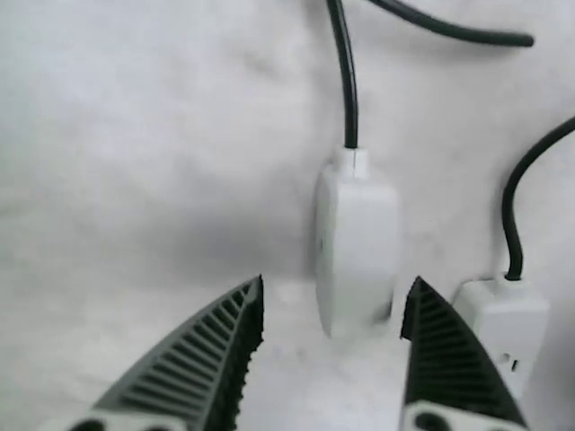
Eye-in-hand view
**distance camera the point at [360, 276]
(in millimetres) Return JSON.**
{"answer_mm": 117}

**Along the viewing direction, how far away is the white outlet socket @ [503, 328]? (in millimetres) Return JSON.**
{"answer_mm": 151}

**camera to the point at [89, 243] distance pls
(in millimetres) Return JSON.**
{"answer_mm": 142}

